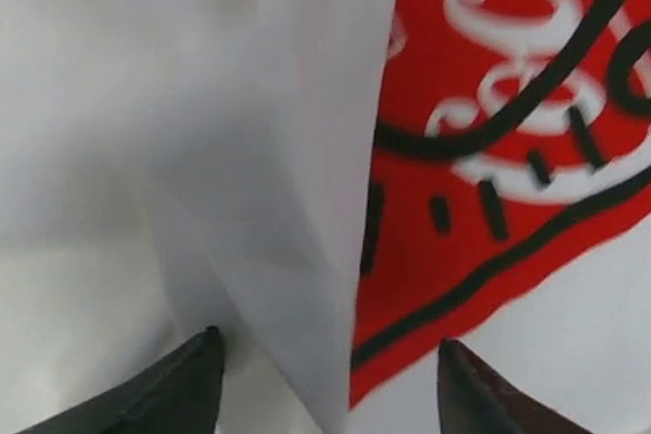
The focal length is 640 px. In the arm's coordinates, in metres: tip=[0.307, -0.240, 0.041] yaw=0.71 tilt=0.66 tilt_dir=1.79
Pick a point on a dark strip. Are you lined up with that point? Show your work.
Dark strip: pixel (580, 133)
Where the gripper would land, going straight down: (305, 320)
Offset right in the image ~ 0.082 m
Offset up in the image ~ 0.047 m
Image right, in the arm's axes = (cos(yaw), sin(yaw)) = (cos(0.71), sin(0.71)) = (0.758, 0.652)
Image up, in the arm's axes = (-sin(yaw), cos(yaw)) = (-0.652, 0.758)
Move = offset right * image right + offset up * image up = 0.082 * (0.758, 0.652) + 0.047 * (-0.652, 0.758) = (0.032, 0.089) m
Goal = tip + move = (0.307, -0.240) + (0.032, 0.089) = (0.339, -0.151) m
Length of the move = sqrt(0.032**2 + 0.089**2) = 0.095 m
Lined up (within 0.02 m)? 0.095 >= 0.02, so no
